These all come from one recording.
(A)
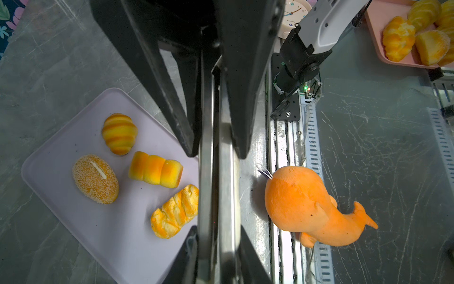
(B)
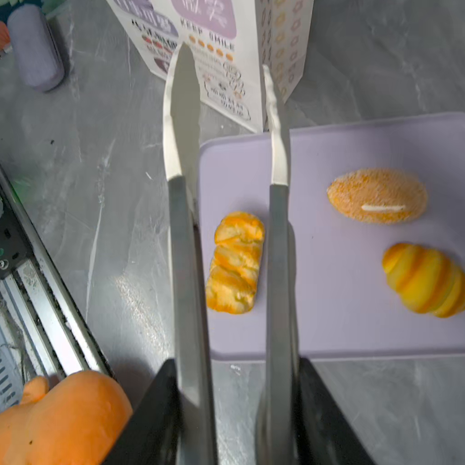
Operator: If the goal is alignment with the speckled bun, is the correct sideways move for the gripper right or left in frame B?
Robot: right
